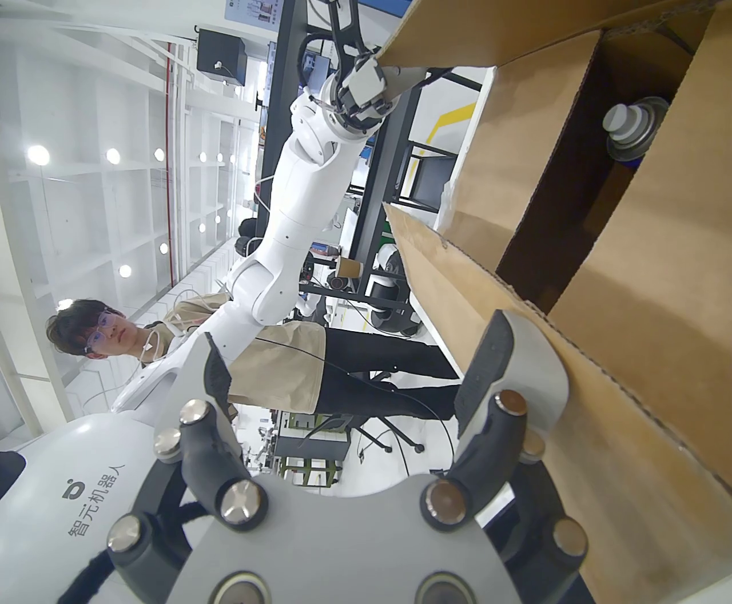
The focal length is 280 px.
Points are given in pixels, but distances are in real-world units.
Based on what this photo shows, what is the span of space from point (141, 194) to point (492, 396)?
544.9 cm

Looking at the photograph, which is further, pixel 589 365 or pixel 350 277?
pixel 350 277

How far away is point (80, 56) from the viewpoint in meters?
2.598

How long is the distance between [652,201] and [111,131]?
5203mm

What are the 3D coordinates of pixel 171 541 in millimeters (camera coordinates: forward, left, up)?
(62, 44, -56)

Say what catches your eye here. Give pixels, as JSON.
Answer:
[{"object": "can", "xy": [632, 124]}]

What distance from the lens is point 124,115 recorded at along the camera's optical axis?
347.9cm

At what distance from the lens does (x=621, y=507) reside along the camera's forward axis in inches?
2.79

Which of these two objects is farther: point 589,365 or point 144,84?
point 144,84

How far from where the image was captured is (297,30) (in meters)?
0.659

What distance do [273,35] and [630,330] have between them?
12.783 feet

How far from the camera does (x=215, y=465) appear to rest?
0.218 ft

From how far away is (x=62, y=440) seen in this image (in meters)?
0.306

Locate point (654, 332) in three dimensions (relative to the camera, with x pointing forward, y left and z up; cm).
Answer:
(10.3, -11.9, -1.1)

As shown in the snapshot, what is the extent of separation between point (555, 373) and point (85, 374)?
4.917 meters

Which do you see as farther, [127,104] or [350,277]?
[127,104]

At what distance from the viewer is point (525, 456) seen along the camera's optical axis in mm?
73

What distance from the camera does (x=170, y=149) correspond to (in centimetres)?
410.9
